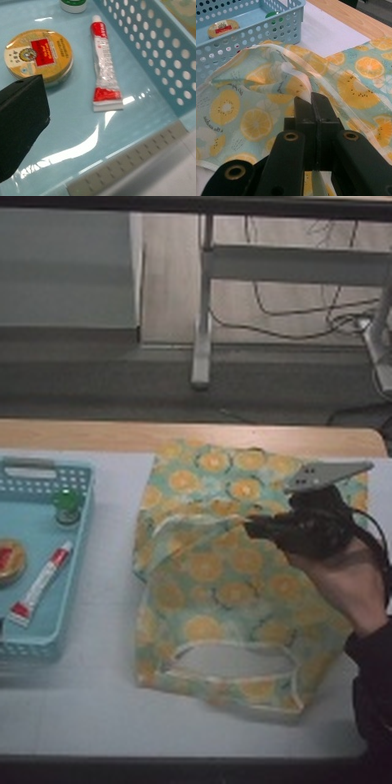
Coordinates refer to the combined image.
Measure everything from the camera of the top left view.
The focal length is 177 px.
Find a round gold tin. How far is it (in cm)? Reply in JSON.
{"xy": [37, 55], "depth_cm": 18.9}
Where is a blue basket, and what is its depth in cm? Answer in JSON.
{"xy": [195, 82], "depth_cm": 16.9}
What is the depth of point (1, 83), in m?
0.193
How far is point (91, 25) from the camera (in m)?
0.235
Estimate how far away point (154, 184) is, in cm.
17.4
